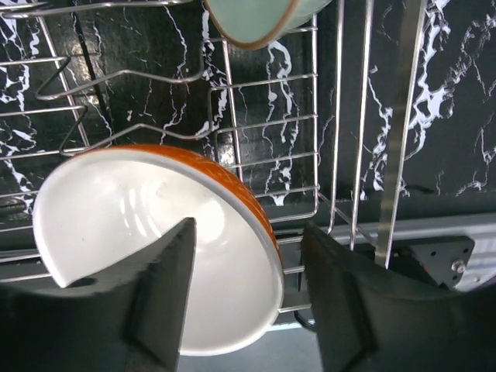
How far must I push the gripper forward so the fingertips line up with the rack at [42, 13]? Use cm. About 13.9 cm, forward only.
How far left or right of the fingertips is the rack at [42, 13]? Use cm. Close to 13.8 cm to the left.
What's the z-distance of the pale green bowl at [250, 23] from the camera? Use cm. About 14.0 cm.
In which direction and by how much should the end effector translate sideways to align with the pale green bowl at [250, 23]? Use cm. That's 0.2 cm to the right.
